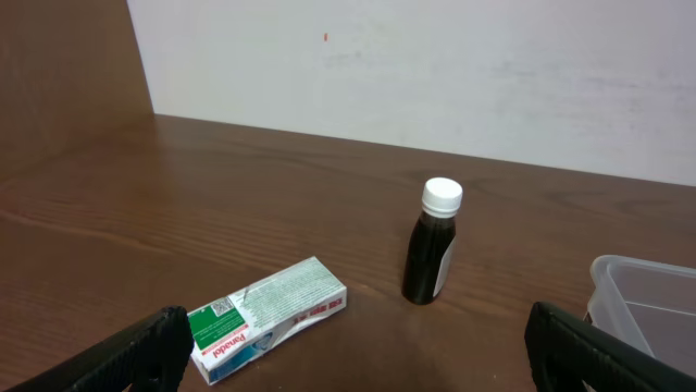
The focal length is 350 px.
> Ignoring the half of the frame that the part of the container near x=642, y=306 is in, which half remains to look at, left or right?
Left
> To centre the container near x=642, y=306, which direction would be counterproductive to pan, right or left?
Left
